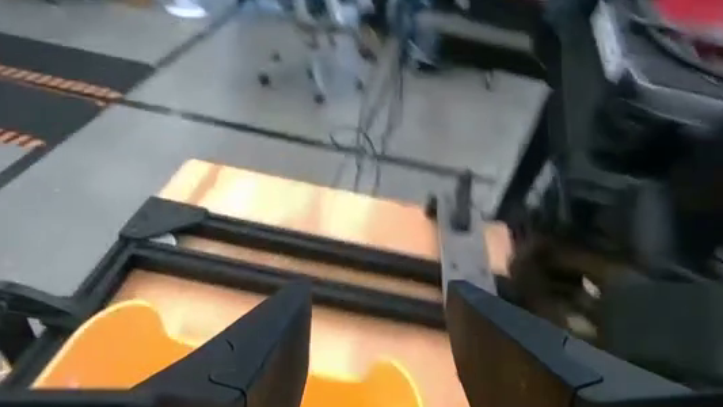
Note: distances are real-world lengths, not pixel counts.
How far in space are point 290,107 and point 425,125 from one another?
73.0 centimetres

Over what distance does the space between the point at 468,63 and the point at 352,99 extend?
1944 millimetres

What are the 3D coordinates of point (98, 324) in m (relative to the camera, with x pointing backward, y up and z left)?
(-0.241, -0.069, 0.150)

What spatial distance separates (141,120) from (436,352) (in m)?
2.02

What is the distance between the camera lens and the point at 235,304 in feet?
1.17

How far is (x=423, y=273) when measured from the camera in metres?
0.40

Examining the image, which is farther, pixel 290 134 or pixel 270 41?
pixel 270 41

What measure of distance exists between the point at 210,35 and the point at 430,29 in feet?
8.88

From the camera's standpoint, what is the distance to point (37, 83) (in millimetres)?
2094

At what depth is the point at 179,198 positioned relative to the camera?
0.44 meters

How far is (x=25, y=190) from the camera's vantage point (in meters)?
1.52

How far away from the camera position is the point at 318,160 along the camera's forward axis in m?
1.97

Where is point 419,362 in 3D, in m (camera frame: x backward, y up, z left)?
(-0.349, -0.128, -0.046)

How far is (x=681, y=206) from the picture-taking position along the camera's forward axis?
223mm

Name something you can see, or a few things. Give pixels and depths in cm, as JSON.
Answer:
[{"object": "orange bin", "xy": [114, 364], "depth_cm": 25.2}]

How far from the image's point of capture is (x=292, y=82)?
8.361 feet

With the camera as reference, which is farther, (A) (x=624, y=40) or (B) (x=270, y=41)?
(B) (x=270, y=41)

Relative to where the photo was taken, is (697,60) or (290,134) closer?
(697,60)
